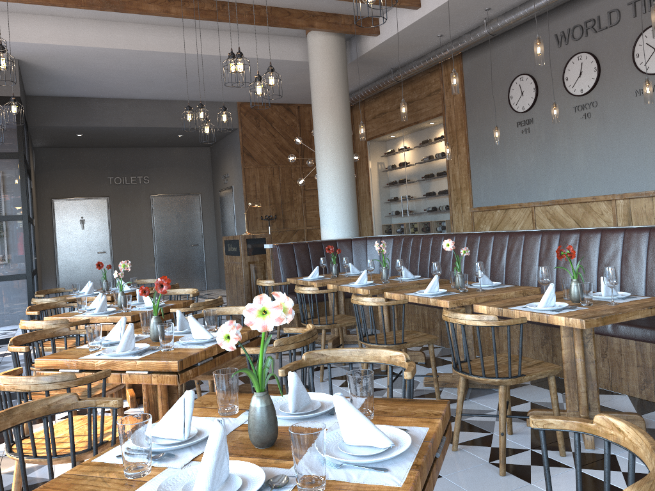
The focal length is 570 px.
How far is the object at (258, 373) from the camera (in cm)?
145.6
